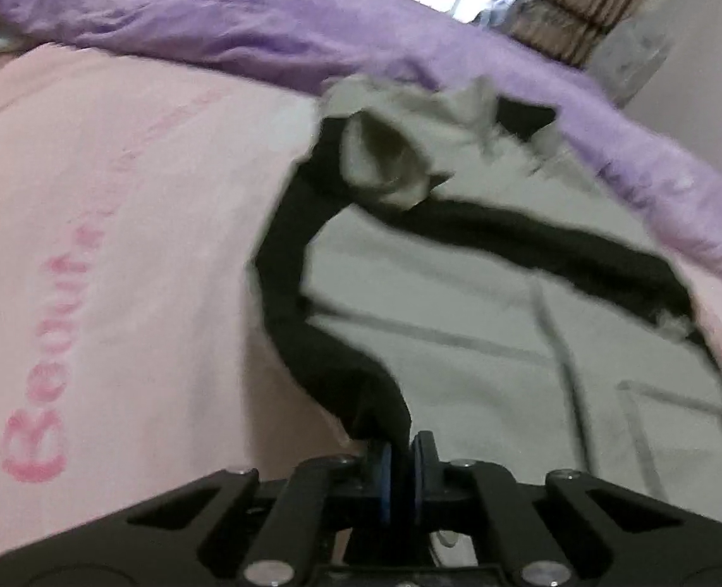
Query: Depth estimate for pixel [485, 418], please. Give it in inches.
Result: about 10.7 in
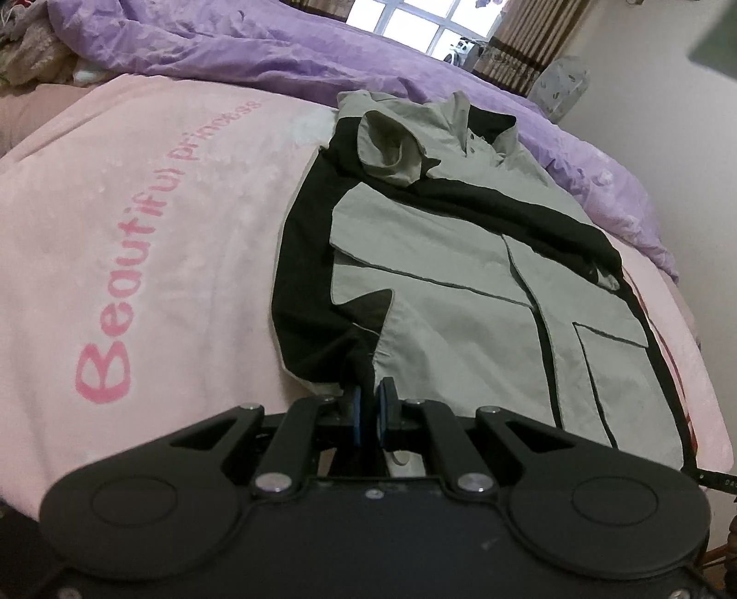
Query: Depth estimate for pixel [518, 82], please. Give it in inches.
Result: about 78.9 in
